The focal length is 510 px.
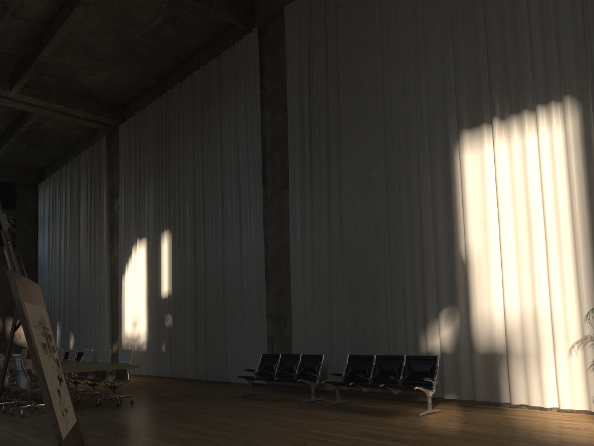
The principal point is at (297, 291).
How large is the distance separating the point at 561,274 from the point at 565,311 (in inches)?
20.5

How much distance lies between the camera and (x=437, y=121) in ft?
28.5

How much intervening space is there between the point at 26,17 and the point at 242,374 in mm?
10456

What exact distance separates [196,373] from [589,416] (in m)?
9.60

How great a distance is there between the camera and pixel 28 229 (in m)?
24.4

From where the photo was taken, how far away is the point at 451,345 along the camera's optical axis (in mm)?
8356

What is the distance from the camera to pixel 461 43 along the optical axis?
8.40m

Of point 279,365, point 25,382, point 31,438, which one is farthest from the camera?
point 279,365

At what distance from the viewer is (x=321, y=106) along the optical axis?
35.3 ft

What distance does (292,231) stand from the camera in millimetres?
11202

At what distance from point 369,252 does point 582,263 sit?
3.73m

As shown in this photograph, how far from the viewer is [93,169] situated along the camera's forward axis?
19.4 metres

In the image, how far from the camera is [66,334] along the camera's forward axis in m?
20.8

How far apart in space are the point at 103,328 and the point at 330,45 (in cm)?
1255

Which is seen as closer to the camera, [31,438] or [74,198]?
[31,438]

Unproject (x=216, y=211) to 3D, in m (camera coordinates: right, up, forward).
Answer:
(-2.12, 2.12, 13.39)

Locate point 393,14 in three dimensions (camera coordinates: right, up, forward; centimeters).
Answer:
(177, 511, 941)

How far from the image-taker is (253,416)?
25.3ft

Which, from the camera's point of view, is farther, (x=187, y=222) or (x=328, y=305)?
(x=187, y=222)

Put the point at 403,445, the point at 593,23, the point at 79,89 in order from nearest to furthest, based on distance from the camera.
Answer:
the point at 403,445 < the point at 593,23 < the point at 79,89

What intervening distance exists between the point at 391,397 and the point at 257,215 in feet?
19.6

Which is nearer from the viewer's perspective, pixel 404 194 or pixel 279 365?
pixel 404 194

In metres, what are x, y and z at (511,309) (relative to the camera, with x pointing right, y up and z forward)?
(3.21, -0.26, 7.62)
